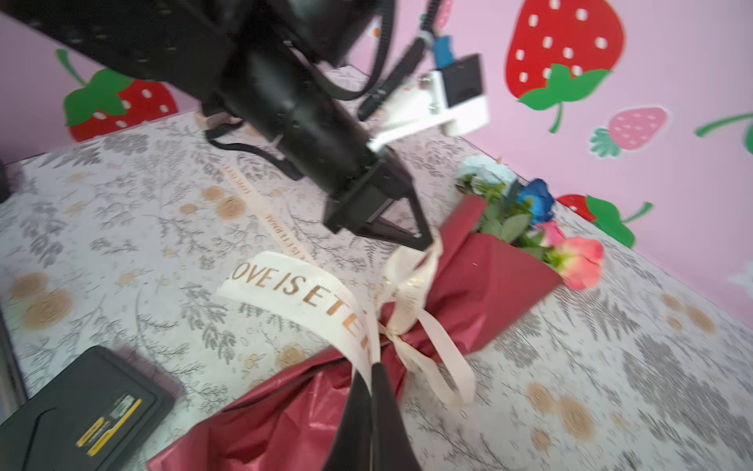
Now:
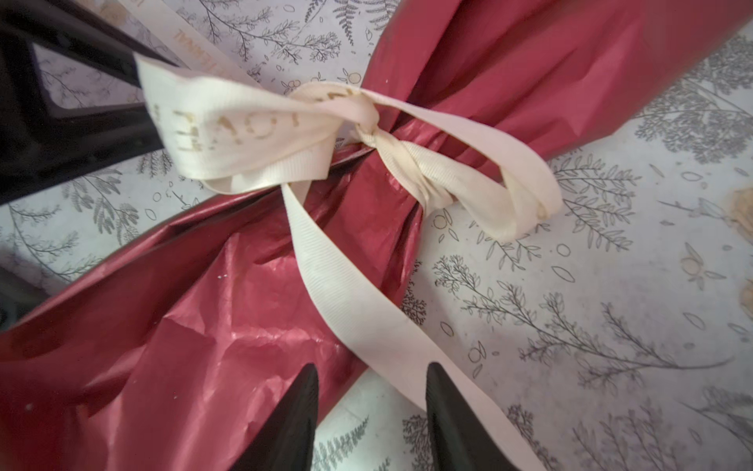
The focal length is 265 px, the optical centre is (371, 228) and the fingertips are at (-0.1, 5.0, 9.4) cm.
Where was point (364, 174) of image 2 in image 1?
[387, 353]
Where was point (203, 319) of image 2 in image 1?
[298, 416]
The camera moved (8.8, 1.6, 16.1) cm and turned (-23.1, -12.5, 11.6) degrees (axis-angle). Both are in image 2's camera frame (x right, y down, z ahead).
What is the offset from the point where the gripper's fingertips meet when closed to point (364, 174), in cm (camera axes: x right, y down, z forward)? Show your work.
Same point in image 1: (387, 353)
Lens distortion: small
With the camera's turn undone = (387, 353) rotated by (23.1, 12.5, -11.6) degrees = (456, 230)
Shift in x = 456 − 364 = 92 px
Pixels from centre = 456 − 371 = 85 px
Depth = (focal length × move right − pixels from centre × move ahead) ÷ shift = (265 × 8.8 − 85 × 16.1) ÷ 92 = (2332 − 1368.5) ÷ 92 = 963.5 ÷ 92 = 10.5 cm
Right of the camera = (x − centre x) × depth ÷ focal length = (364 − 371) × 10.5 ÷ 265 = -0.3 cm
Down from the camera = (y − centre y) × depth ÷ focal length = (174 − 228) × 10.5 ÷ 265 = -2.1 cm
From the fingertips = (right, down, depth) − fingertips = (-0.3, -2.1, 10.5) − (-0.1, 5.0, 9.4) = (-0.2, -7.1, 1.1) cm
Between the fingers? no
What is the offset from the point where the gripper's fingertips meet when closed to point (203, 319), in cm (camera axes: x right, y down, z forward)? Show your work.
Same point in image 1: (298, 416)
Lens distortion: small
With the camera's turn undone = (298, 416) rotated by (23.1, 12.5, -11.6) degrees = (387, 287)
Shift in x = 387 − 203 = 184 px
Pixels from centre = 387 − 371 = 16 px
Depth = (focal length × move right − pixels from centre × move ahead) ÷ shift = (265 × 8.8 − 16 × 16.1) ÷ 184 = (2332 − 257.6) ÷ 184 = 2074.4 ÷ 184 = 11.3 cm
Right of the camera ≈ -7.2 cm
Down from the camera ≈ 3.6 cm
From the fingertips = (right, down, depth) − fingertips = (-7.2, 3.6, 11.3) − (-0.1, 5.0, 9.4) = (-7.1, -1.4, 1.9) cm
Between the fingers? no
